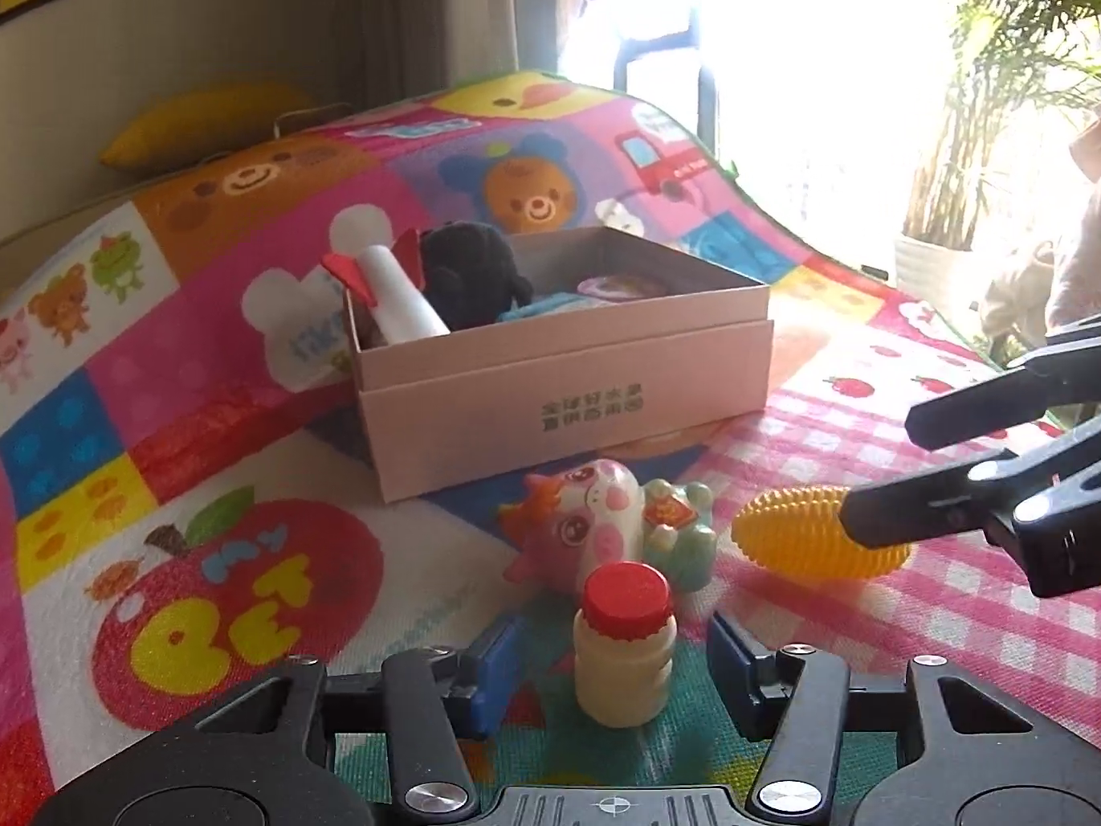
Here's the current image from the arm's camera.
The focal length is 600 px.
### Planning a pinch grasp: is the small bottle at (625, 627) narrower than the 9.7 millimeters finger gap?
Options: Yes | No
No

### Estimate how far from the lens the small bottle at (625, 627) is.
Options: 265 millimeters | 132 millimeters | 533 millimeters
132 millimeters

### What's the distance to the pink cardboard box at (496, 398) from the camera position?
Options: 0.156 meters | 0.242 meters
0.242 meters

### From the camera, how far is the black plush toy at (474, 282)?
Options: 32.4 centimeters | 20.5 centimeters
32.4 centimeters

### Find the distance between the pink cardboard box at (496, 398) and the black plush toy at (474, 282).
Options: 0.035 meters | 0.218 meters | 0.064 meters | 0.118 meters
0.118 meters

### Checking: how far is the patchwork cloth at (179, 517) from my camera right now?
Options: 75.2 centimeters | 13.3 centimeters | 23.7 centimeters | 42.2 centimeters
23.7 centimeters

